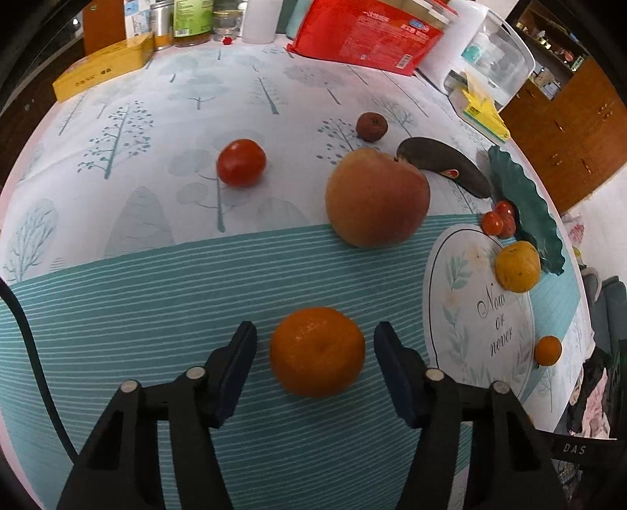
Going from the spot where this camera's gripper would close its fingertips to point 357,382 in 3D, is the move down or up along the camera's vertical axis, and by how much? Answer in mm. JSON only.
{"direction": "down", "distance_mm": 35}

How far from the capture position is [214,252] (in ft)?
0.45

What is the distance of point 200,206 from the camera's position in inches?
5.75

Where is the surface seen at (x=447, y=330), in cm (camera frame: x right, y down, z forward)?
(10.3, 5.0, 15.9)

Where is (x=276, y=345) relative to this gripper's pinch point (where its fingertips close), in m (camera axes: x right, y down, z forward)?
(-0.015, 0.000, -0.029)

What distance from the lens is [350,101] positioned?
0.803ft

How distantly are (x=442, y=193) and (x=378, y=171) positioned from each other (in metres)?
0.14

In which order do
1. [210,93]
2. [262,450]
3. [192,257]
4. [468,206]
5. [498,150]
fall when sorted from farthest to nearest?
[498,150]
[468,206]
[210,93]
[192,257]
[262,450]

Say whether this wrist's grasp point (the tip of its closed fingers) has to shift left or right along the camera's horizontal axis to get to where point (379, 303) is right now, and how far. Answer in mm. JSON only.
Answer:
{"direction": "right", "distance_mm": 45}

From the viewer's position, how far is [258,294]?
0.446 ft

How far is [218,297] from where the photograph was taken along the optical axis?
0.13 metres

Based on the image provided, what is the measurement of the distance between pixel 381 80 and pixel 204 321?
43.3cm

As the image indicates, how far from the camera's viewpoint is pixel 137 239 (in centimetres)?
12.7

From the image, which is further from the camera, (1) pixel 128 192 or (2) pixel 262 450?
(1) pixel 128 192

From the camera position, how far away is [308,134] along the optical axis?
19.8 centimetres

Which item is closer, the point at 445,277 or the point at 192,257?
the point at 192,257

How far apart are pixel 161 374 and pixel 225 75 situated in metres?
0.32

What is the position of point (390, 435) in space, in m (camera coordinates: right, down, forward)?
(0.050, 0.109, 0.121)

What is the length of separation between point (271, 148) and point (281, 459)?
22.0 centimetres

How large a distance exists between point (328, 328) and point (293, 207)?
93 millimetres

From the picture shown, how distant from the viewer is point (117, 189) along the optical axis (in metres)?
0.13

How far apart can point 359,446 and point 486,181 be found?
0.979ft

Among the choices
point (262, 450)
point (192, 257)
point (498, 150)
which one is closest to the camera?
point (262, 450)

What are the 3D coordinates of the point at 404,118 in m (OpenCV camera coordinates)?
(0.125, -0.200, 0.265)

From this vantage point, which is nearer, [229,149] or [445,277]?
[229,149]

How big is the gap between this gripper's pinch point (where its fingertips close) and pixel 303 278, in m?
0.03

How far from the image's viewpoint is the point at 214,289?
130mm
